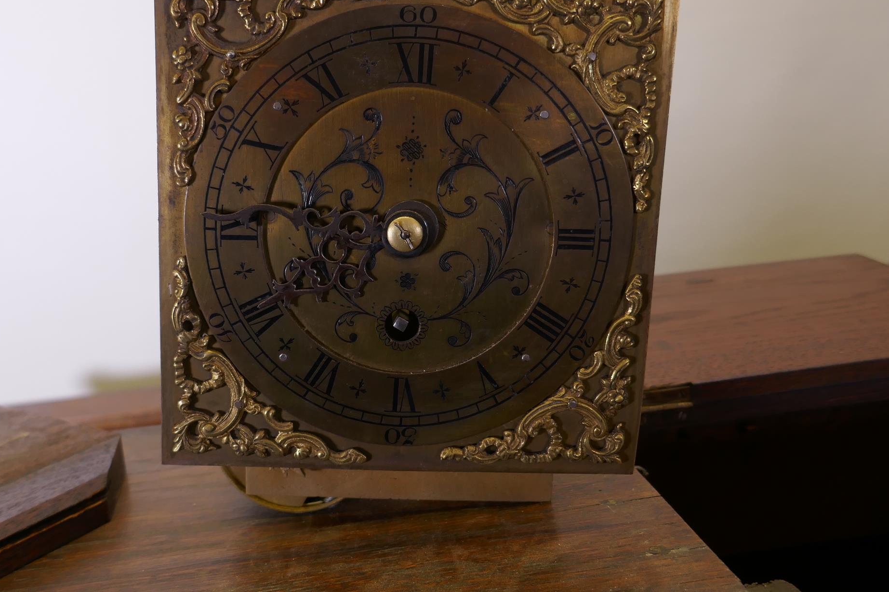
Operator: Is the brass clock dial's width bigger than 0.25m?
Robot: No
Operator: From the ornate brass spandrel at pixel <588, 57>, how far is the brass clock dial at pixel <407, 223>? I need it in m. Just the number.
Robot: 0.076
